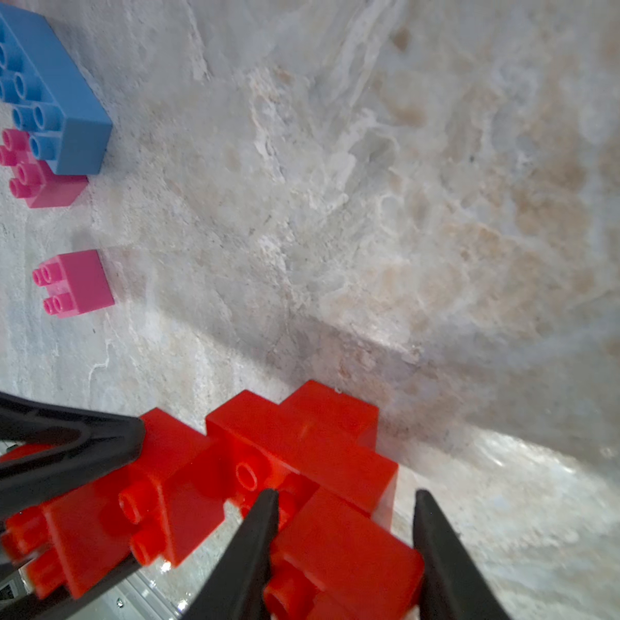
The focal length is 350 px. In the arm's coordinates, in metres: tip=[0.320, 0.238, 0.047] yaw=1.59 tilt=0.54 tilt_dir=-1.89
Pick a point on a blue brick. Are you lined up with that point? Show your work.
Blue brick: pixel (39, 82)
Spot straight below the gripper: (356, 509)
Gap right in the image ≈ -0.162 m
Gap up in the image ≈ 0.120 m
Image right, in the arm's axes = (cos(yaw), sin(yaw)) = (cos(1.59), sin(1.59)) = (-0.019, 1.000)
Image up, in the arm's axes = (-sin(yaw), cos(yaw)) = (-1.000, -0.019)
Move = gap right × image right + gap up × image up = -0.162 × (-0.019, 1.000) + 0.120 × (-1.000, -0.019) = (-0.117, -0.164) m
Goal = tip + move = (0.320, 0.238) + (-0.117, -0.164) = (0.203, 0.074) m
Length of the move = √((-0.117)² + (-0.164)²) = 0.201 m
Lined up (within 0.02 m)? 0.201 ≥ 0.02, so no
